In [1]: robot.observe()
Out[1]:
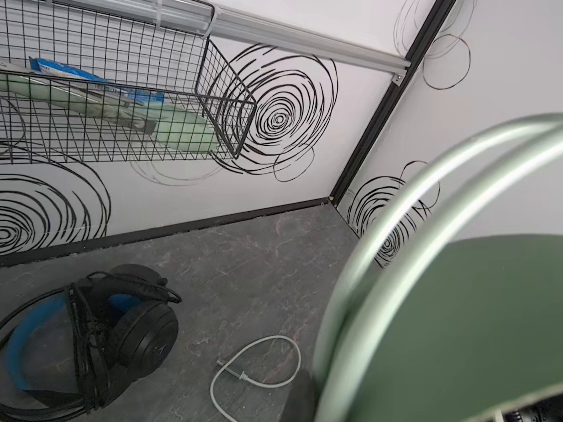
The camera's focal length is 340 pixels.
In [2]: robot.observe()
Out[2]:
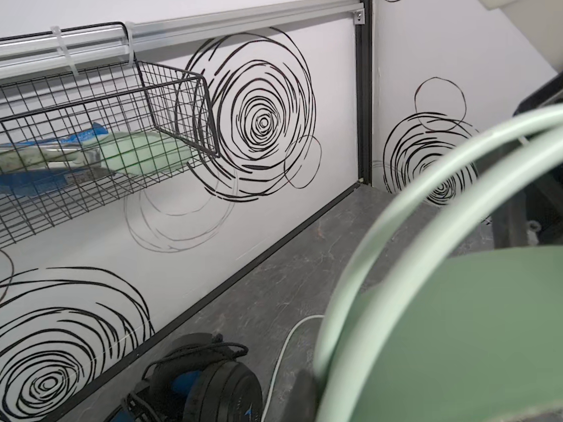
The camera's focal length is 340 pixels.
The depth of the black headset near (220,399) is 0.386 m.
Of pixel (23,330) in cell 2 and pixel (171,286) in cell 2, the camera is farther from pixel (171,286) in cell 2.
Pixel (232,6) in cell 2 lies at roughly 0.540 m from the camera.
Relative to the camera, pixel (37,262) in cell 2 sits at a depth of 0.494 m.
